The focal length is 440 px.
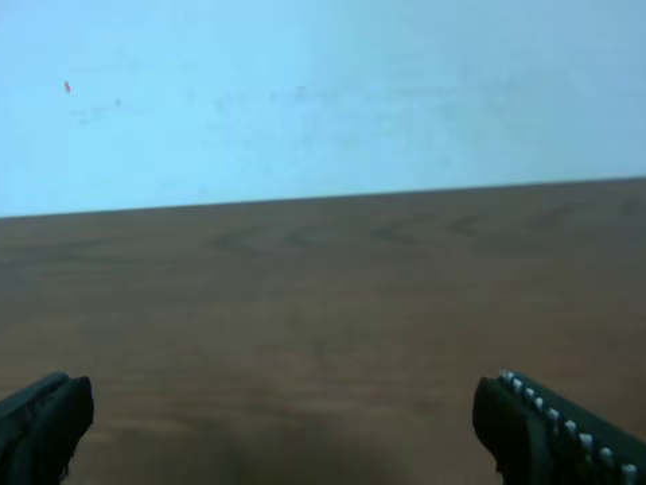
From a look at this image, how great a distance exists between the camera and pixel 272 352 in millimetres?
385

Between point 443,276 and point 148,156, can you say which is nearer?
point 443,276

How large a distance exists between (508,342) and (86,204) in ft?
1.765

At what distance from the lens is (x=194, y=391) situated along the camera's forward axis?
0.346m

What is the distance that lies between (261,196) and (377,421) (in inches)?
14.38

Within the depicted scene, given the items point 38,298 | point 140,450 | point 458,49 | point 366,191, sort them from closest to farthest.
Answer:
point 140,450
point 38,298
point 458,49
point 366,191

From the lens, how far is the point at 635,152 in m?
0.672

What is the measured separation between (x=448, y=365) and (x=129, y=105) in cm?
45.9

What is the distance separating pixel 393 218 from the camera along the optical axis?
0.582 metres

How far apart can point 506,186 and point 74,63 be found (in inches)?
23.61

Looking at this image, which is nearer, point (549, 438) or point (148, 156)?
point (549, 438)

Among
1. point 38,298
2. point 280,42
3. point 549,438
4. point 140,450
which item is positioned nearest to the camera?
point 549,438

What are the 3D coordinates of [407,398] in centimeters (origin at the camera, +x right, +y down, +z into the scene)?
(6.5, 12.2, 35.0)

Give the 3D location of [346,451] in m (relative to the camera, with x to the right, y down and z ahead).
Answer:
(0.016, 0.148, 0.310)

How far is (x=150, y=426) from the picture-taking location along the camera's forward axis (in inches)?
12.50

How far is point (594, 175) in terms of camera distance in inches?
26.85

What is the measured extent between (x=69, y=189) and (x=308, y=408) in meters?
0.446

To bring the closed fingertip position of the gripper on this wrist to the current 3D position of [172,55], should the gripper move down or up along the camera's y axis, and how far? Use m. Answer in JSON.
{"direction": "up", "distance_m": 0.251}

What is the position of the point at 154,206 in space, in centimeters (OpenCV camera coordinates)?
(-23.7, -5.0, 59.3)

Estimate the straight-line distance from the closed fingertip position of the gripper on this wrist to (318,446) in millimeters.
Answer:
245

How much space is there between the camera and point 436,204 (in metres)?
0.616

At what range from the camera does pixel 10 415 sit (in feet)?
0.228

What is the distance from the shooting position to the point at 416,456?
0.310 m

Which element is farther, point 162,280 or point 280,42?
point 280,42

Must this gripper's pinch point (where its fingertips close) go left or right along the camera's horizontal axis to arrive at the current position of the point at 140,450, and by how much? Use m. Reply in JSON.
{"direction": "left", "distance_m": 0.122}

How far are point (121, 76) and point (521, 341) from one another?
51.2 cm

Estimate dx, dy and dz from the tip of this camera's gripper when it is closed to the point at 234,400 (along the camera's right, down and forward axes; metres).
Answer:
(-0.061, 0.091, 0.245)
